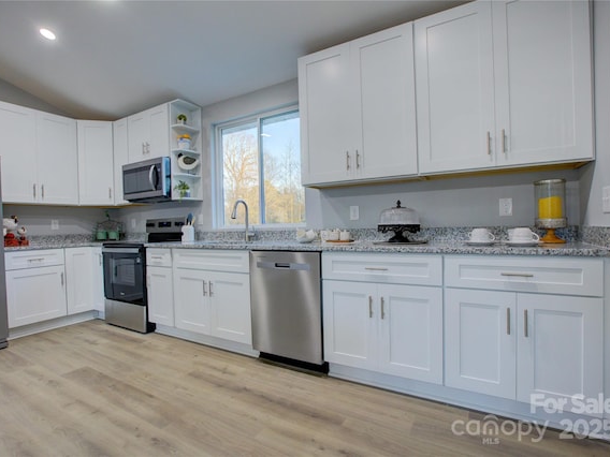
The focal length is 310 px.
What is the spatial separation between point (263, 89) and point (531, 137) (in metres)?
2.36

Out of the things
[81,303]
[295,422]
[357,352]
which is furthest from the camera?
[81,303]

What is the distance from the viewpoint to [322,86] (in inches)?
95.8

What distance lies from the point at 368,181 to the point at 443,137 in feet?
1.93

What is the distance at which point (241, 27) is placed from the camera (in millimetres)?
2517

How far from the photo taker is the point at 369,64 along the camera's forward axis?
2.24 meters

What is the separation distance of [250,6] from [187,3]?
0.49 m

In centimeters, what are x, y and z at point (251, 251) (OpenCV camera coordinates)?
(-41, 18, 241)

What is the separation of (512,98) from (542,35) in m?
0.34

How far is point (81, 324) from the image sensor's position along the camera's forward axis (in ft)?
11.3

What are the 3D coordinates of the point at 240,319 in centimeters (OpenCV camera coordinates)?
(-53, 73, 251)

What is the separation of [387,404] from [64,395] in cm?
201

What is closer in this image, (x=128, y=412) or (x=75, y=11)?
(x=128, y=412)

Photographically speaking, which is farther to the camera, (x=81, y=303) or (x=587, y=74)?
(x=81, y=303)

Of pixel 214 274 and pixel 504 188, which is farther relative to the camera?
pixel 214 274

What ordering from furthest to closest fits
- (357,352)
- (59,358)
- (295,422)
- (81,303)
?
(81,303), (59,358), (357,352), (295,422)

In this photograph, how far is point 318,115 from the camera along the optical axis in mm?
2460

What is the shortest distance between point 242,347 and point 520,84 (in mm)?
2642

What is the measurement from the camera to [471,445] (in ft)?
4.91

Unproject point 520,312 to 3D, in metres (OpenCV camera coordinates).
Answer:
(1.09, 0.43, 1.62)

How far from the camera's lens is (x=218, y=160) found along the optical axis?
3.58 metres

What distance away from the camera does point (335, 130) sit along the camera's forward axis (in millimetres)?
2397

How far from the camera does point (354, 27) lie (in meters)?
2.38
